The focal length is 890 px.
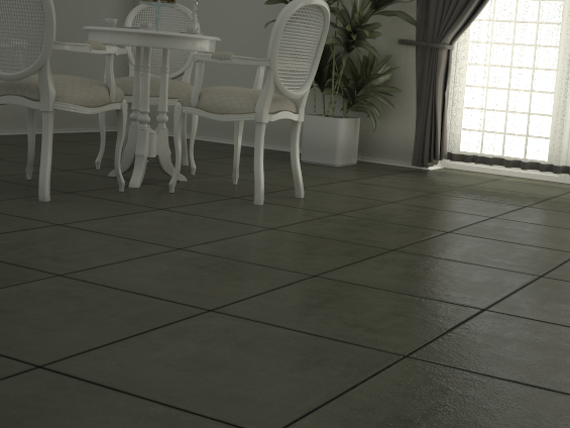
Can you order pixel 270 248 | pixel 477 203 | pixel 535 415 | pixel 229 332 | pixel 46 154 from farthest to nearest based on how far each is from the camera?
pixel 477 203 → pixel 46 154 → pixel 270 248 → pixel 229 332 → pixel 535 415

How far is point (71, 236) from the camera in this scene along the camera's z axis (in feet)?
11.4

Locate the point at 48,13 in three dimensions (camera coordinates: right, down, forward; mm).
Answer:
(-1041, -889, 4028)

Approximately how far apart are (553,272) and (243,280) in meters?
1.23

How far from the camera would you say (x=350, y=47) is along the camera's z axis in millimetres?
6303

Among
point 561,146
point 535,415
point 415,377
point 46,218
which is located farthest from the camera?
point 561,146

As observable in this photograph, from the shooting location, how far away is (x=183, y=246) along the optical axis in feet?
11.2

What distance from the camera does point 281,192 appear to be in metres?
5.02

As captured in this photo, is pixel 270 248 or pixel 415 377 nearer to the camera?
pixel 415 377

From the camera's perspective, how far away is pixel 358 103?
6.68 m

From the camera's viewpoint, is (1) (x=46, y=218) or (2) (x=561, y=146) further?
(2) (x=561, y=146)

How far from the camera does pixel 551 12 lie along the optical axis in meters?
6.07

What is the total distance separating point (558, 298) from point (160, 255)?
4.59 feet

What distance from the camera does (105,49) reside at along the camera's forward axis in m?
4.34

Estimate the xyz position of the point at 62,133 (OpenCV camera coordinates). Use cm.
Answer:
(-183, -67, 756)

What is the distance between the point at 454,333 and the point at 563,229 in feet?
6.88

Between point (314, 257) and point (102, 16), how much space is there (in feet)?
16.8

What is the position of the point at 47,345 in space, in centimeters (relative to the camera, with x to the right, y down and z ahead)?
(-56, 31, 222)

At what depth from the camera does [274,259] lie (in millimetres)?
3289

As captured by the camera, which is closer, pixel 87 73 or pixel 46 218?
pixel 46 218

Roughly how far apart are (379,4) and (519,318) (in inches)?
163

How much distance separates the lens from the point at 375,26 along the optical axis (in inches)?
244

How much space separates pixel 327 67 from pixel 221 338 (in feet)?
14.9
